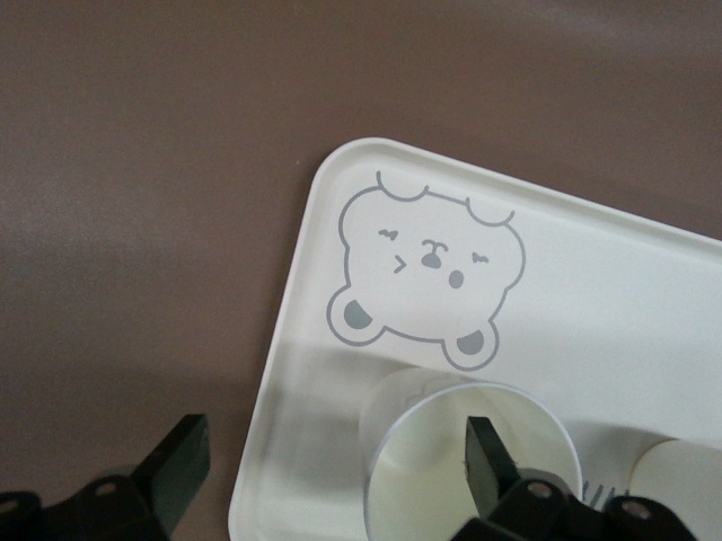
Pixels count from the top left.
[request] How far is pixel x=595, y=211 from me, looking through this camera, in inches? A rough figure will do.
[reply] 9 inches.
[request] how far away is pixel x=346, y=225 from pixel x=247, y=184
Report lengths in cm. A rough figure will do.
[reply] 5 centimeters.
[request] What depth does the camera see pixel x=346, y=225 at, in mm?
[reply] 224 millimeters.
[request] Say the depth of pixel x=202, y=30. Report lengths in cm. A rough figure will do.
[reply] 22 centimeters.
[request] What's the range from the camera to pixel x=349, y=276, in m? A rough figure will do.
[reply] 0.22 meters.
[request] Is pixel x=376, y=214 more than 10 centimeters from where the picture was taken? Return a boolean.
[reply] True
